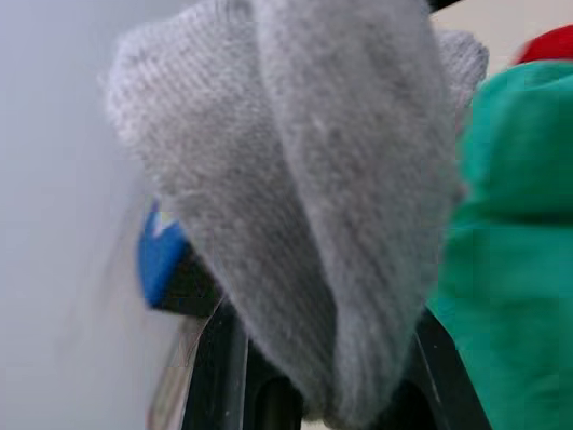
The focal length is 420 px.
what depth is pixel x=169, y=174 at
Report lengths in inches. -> 2.2 in
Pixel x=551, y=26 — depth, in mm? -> 275 mm
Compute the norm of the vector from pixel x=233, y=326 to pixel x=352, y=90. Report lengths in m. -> 0.039 m
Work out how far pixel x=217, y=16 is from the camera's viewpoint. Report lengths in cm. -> 6.2 cm
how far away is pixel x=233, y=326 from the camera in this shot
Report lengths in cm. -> 6.6 cm
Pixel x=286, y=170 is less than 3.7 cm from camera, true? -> nope
